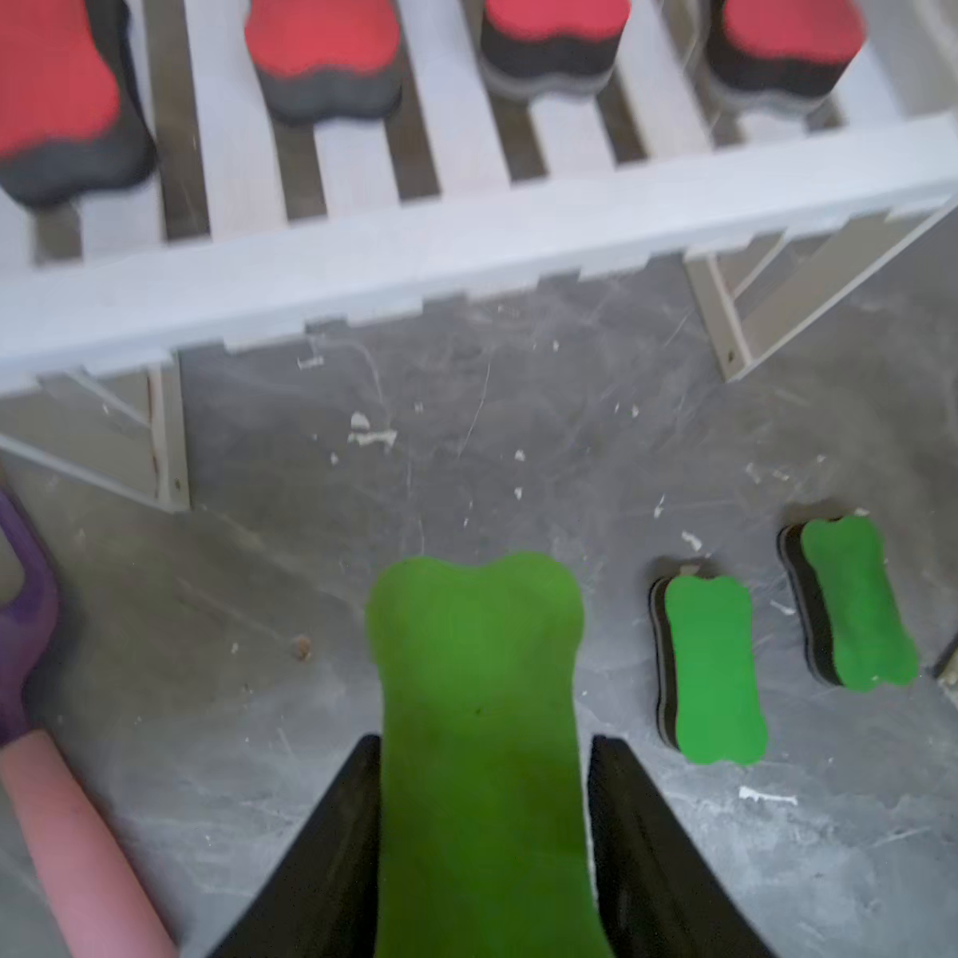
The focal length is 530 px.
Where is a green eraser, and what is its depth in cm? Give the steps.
Position in the image: (699, 610)
Endpoints: (659, 675), (753, 666)
Size in the image = √((753 - 659)² + (675 - 666)²) = 94 px
Real size ≈ 4.0 cm
Distance = focal length × real size / size in the image = 530 × 4.0 / 94 = 22.6 cm
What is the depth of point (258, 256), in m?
0.129
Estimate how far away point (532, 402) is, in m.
0.277
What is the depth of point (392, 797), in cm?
8.2
